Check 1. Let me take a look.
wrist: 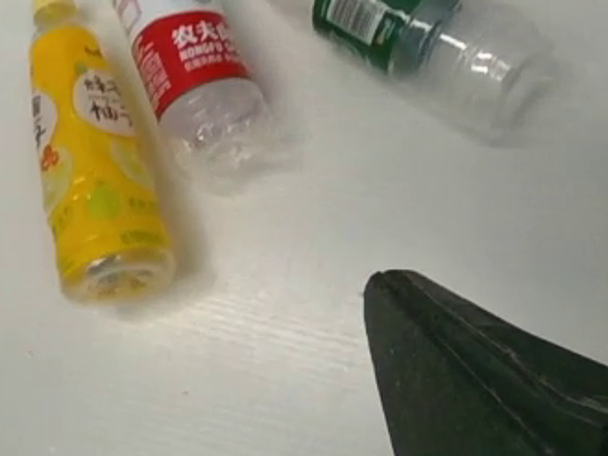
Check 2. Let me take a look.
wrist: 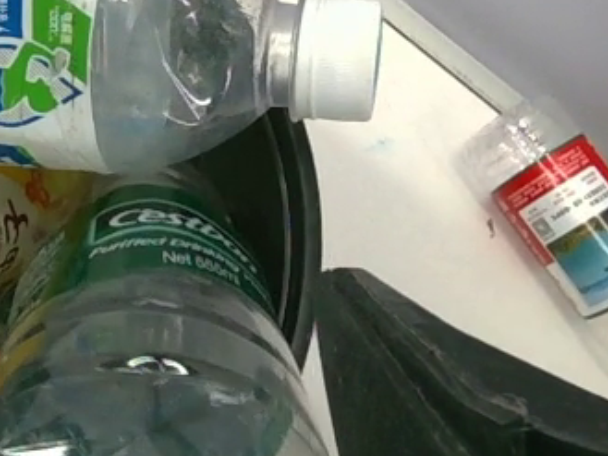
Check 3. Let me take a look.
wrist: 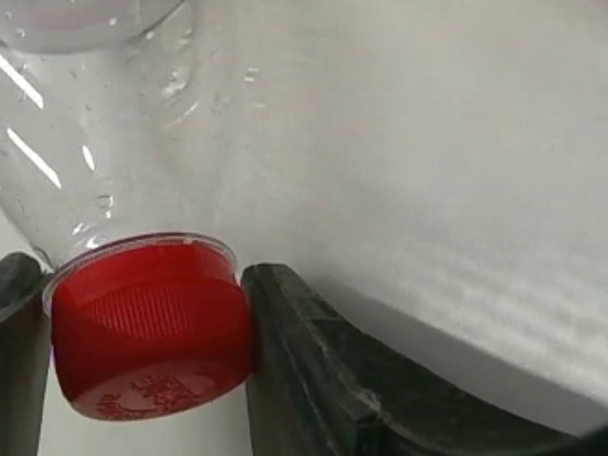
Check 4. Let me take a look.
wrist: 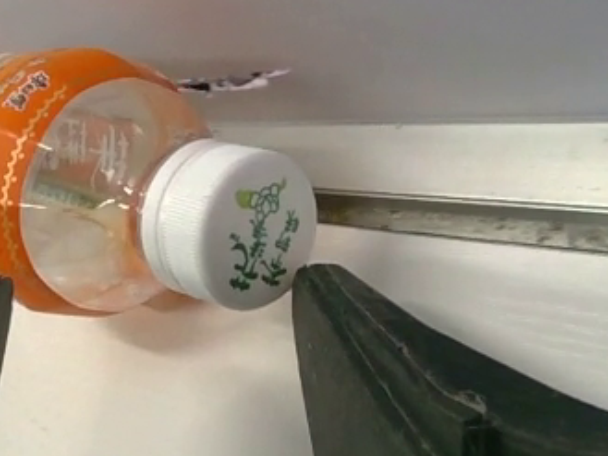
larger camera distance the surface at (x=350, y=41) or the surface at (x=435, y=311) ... the surface at (x=350, y=41)
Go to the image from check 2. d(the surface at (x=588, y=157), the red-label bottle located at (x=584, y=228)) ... 4.2 cm
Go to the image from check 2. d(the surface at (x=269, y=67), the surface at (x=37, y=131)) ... 5.6 cm
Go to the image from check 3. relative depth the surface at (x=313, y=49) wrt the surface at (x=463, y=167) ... 2.6 cm
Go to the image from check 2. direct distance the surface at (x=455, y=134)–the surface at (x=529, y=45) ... 7.6 cm
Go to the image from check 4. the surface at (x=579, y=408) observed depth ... 8.9 cm
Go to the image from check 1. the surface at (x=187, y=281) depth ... 48.4 cm
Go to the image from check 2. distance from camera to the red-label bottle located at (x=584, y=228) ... 48.1 cm
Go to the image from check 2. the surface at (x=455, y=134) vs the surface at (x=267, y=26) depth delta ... 36.6 cm
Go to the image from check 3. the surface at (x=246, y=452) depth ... 15.0 cm
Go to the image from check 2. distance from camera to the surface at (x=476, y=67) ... 57.4 cm
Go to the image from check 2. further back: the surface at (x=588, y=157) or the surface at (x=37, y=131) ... the surface at (x=588, y=157)
